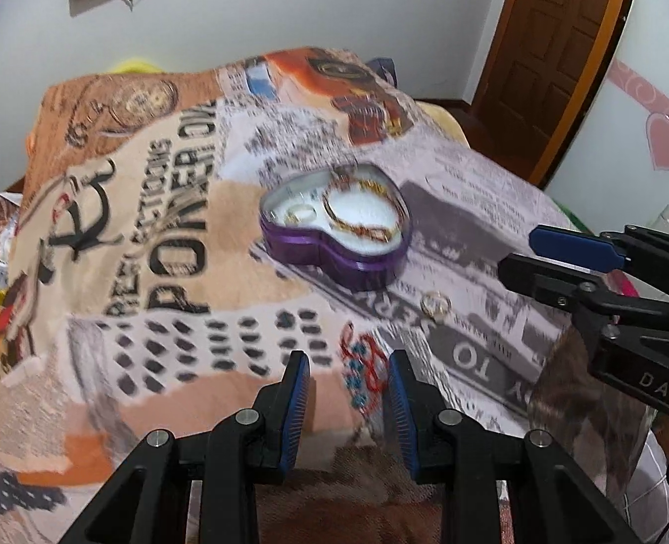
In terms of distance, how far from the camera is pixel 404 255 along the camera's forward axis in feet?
0.600

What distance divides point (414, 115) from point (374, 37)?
129.1 centimetres

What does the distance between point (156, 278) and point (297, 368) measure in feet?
0.385

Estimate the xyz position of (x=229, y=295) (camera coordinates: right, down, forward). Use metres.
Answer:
(-0.064, 0.014, 0.178)

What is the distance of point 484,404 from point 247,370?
0.125 m

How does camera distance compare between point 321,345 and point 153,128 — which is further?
point 153,128

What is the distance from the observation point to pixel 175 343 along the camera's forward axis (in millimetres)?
141

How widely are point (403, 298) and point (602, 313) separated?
11.9 centimetres

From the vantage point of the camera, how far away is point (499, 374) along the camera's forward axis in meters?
0.149

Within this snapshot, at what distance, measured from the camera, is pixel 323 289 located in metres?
0.186

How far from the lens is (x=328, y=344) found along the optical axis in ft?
0.528

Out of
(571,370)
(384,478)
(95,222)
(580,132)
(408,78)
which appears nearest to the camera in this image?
(384,478)

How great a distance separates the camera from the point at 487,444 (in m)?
0.058

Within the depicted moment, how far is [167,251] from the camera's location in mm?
176

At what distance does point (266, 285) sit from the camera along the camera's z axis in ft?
0.614

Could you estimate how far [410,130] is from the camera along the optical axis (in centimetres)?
35.2

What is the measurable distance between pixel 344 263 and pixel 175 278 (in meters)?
0.106

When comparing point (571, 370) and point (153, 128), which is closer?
point (571, 370)

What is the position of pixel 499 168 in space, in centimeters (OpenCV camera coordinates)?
(19.0, -12.4, 30.4)

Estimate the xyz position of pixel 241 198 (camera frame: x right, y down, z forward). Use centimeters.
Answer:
(-7.0, -5.6, 21.8)

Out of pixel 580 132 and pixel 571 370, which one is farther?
pixel 580 132

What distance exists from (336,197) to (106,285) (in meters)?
0.167

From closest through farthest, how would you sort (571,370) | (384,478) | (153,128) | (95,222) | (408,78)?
(384,478)
(571,370)
(95,222)
(153,128)
(408,78)
